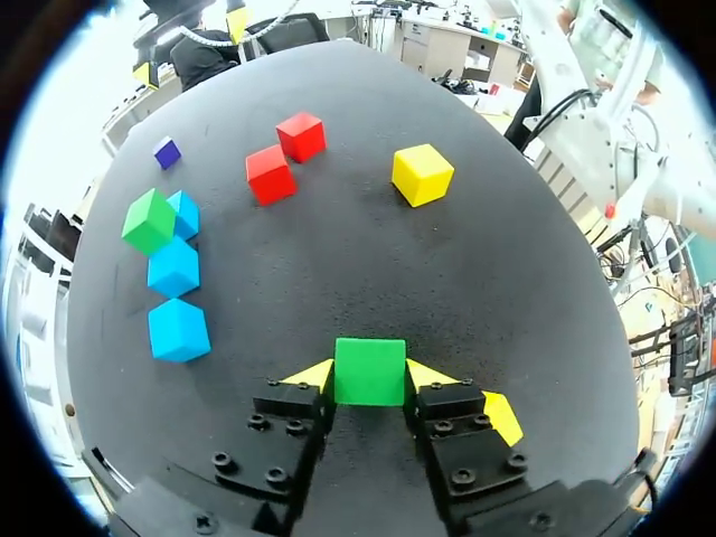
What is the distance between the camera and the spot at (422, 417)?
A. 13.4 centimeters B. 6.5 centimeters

B

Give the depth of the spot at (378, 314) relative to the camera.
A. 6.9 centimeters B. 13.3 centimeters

B

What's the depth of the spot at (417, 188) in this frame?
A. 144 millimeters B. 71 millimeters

A

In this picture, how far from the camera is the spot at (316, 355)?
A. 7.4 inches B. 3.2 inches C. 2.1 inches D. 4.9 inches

D

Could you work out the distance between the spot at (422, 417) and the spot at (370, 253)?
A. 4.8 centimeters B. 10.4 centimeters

B

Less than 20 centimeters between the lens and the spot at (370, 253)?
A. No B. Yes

B

